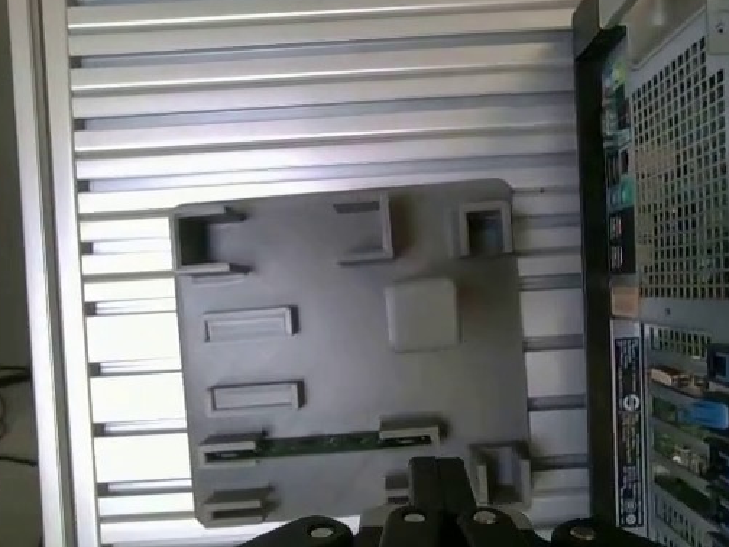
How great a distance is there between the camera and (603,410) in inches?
13.58

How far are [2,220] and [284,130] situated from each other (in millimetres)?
1111

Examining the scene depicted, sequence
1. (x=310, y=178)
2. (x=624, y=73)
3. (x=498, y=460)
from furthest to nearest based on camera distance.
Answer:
(x=310, y=178)
(x=498, y=460)
(x=624, y=73)

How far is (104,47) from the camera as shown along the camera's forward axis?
0.386 m

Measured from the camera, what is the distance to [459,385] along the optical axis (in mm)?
359

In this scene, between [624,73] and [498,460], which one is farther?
[498,460]

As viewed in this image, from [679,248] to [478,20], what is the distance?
20.3 centimetres

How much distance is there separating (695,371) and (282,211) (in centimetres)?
25.3

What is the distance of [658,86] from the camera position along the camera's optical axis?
0.273 meters

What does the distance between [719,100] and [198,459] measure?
0.323 meters

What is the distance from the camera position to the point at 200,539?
37.0 centimetres

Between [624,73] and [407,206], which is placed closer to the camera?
[624,73]

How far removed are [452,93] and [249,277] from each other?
176 millimetres

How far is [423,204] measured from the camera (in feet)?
1.188

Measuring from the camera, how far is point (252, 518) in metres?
0.338

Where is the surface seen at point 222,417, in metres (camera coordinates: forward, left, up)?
(0.362, 0.090, -0.092)

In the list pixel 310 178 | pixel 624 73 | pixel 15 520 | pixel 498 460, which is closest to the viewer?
pixel 624 73

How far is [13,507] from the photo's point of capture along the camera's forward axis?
4.075 feet

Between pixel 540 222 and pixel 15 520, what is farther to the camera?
pixel 15 520

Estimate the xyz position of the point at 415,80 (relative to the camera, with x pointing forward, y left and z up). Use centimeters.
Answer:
(37.3, -3.4, 12.5)

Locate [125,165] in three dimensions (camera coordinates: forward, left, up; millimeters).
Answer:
(382, 156, 70)

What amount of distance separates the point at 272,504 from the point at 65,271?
20.3 centimetres

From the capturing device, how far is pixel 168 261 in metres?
0.377
